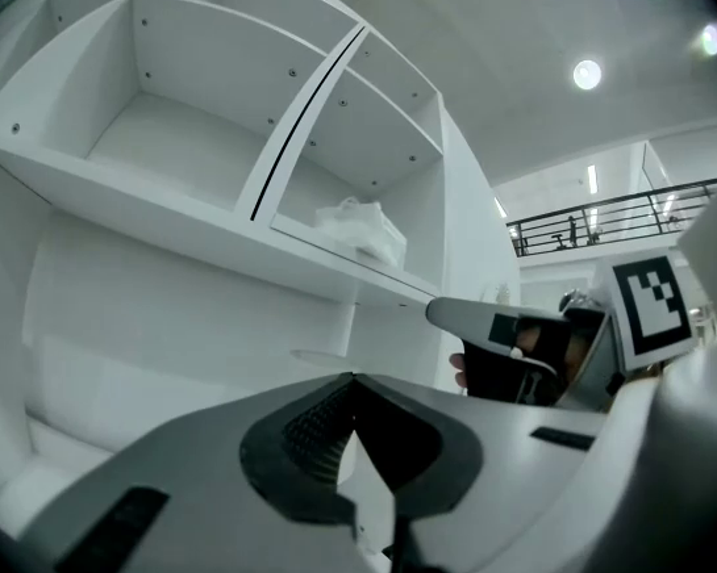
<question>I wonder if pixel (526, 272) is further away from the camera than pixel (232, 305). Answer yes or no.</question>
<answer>yes</answer>
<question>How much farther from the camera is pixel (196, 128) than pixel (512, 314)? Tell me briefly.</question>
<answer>Compared with pixel (512, 314), pixel (196, 128) is farther from the lens by 172 mm.</answer>
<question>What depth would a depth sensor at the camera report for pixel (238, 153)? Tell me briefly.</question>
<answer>The range from the camera to pixel (238, 153) is 346 mm.</answer>
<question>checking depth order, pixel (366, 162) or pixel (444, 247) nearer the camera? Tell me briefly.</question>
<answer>Looking at pixel (366, 162) and pixel (444, 247), the camera sits closer to pixel (444, 247).</answer>
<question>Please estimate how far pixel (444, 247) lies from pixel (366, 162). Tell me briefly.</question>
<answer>Going straight from pixel (444, 247) to pixel (366, 162) covers 288 mm.</answer>
